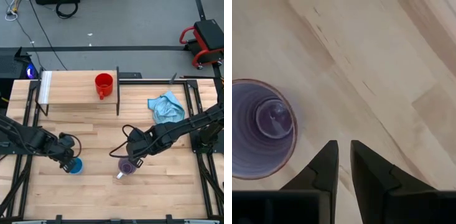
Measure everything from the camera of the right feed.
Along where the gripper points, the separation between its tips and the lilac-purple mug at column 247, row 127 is 12.4 cm.
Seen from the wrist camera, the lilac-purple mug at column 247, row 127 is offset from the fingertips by 10.7 cm left.
